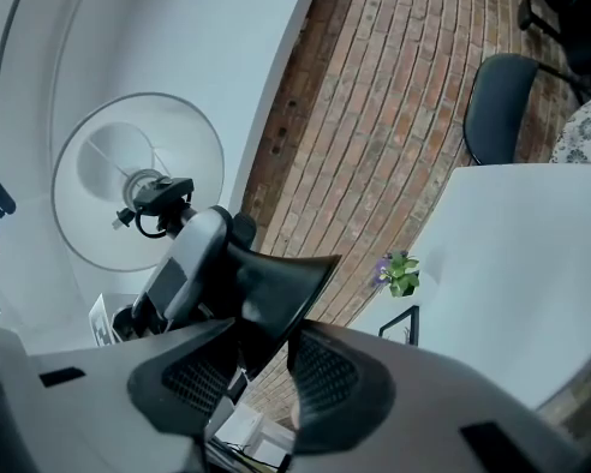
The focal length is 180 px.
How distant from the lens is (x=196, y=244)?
0.316ft

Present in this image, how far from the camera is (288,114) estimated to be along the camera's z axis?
62.2 centimetres

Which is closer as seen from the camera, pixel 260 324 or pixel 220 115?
pixel 260 324

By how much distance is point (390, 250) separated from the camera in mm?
657

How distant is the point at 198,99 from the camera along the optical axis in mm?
551

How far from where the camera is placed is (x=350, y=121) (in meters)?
0.570

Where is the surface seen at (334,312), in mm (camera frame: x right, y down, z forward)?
(186, 352, 817)

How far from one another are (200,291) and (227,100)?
70.9 cm

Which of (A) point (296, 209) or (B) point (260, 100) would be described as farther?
(A) point (296, 209)

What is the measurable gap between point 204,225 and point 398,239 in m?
0.690

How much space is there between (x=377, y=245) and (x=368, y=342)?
65.1 centimetres

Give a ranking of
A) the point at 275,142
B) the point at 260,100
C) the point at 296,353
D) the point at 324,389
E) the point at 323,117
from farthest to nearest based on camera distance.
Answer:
1. the point at 275,142
2. the point at 323,117
3. the point at 260,100
4. the point at 296,353
5. the point at 324,389

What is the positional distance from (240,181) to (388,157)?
54.7 centimetres

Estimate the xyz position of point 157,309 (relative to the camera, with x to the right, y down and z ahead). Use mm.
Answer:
(-87, 49, 93)

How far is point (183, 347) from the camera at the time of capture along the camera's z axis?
0.200 ft

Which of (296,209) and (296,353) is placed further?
(296,209)

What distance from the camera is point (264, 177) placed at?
732 millimetres

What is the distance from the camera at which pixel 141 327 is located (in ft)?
0.320

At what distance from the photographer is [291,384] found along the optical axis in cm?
111.2

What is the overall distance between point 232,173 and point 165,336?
643 millimetres

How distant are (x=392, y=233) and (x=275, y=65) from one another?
2.357 feet

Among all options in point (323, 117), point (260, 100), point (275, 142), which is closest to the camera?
point (260, 100)

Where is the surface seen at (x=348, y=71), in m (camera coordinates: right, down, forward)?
(0.215, -0.583, 0.507)
